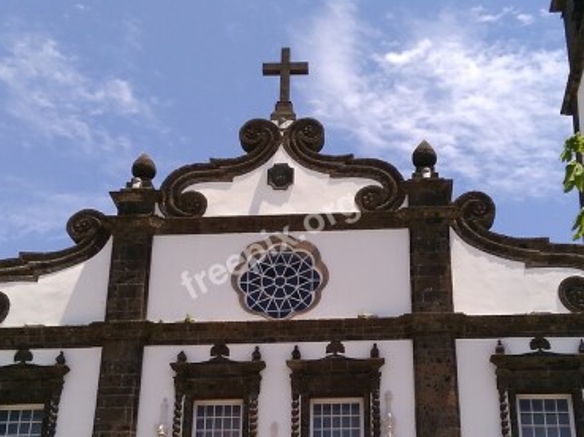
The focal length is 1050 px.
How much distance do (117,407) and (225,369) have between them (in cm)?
201

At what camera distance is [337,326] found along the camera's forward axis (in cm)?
1882

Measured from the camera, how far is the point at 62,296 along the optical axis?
20.0 meters

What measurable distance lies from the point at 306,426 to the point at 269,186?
5004mm

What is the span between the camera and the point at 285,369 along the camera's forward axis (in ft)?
61.1

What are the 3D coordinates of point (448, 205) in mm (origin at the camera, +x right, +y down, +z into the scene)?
(2941, -247, 19759)

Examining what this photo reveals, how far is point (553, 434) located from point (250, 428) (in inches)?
205

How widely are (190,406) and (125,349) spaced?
1.58 metres

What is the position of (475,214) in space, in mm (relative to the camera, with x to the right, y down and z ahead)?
(3483, -70, 19958)

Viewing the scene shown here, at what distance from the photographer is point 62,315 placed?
65.0ft

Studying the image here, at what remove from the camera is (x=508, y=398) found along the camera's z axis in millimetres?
17917

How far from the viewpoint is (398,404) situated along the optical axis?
1808 centimetres

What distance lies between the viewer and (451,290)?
19.0 metres

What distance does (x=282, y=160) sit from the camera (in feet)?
68.9

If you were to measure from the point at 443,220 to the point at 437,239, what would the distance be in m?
0.41

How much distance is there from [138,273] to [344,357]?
428 cm

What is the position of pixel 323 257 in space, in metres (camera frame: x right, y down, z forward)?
(0.60, 0.73, 19.72)

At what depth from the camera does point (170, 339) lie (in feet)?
62.8
